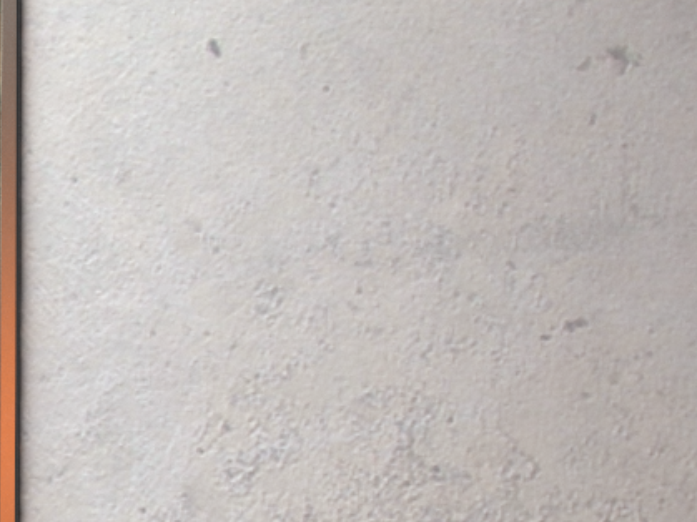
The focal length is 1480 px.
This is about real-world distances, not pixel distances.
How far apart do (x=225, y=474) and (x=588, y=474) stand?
0.38m

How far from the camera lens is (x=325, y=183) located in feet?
5.14

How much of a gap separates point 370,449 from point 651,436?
11.5 inches

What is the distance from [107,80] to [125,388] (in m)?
0.33

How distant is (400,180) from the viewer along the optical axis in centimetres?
156

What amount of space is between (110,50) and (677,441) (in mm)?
731

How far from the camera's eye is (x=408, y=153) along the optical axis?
1559mm

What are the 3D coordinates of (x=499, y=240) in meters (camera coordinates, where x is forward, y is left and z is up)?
(1.54, -0.16, 0.02)

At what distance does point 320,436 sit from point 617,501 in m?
0.32

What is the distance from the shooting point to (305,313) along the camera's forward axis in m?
1.56

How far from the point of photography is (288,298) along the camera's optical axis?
156 centimetres

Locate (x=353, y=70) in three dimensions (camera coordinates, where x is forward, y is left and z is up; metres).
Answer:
(1.57, -0.01, 0.20)

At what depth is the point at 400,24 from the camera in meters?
1.57

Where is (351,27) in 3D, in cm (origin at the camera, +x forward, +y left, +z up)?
(157, 0, 25)

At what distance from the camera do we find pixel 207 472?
61.4 inches

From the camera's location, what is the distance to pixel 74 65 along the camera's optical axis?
160 centimetres

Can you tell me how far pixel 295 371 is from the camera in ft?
5.11

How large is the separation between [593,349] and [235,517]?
413 mm
